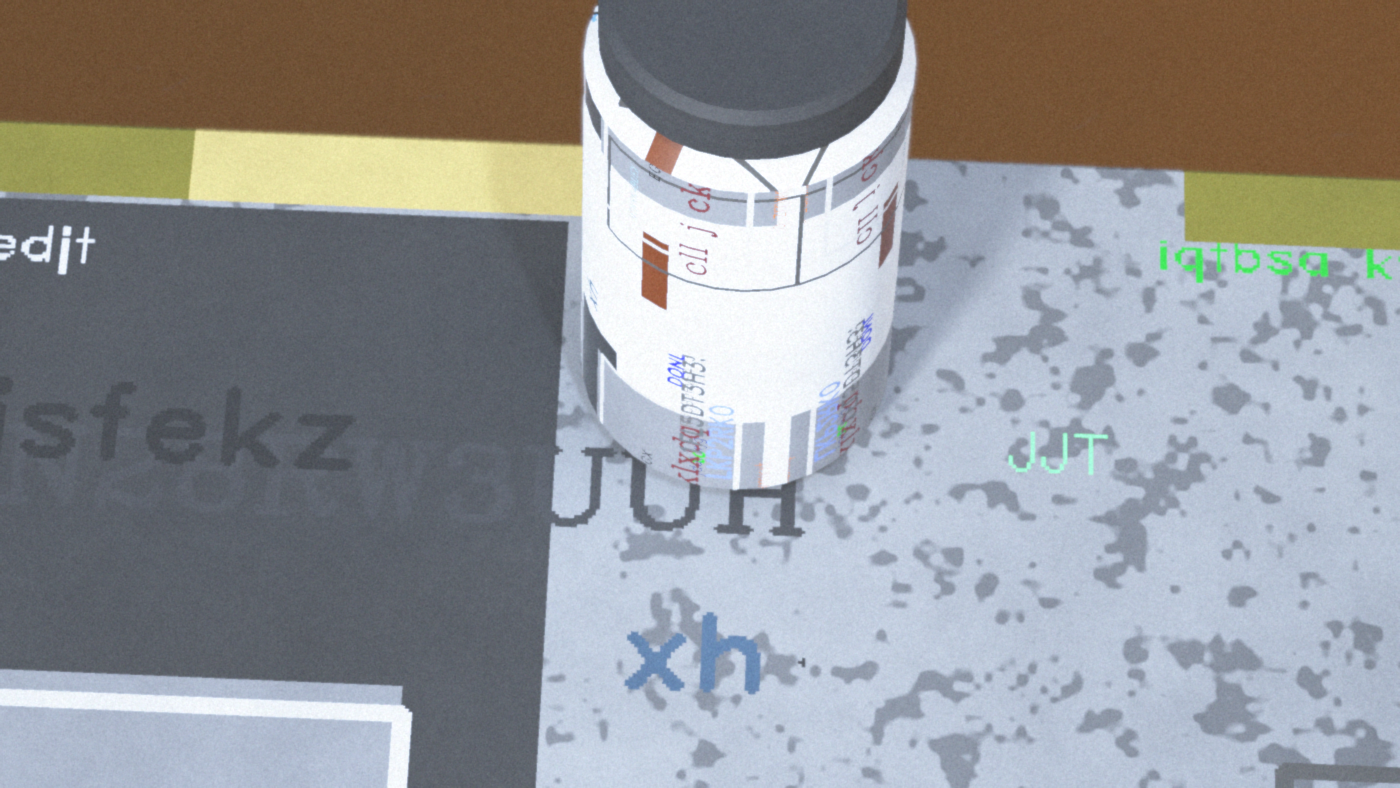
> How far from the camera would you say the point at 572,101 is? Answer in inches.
82.5
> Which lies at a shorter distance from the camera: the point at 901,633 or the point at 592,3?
point at 901,633
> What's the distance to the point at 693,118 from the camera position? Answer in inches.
42.7
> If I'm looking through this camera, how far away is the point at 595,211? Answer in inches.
44.7
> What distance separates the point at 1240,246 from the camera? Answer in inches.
48.3
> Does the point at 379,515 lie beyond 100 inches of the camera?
nope
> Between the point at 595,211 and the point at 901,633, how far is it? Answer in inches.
4.4
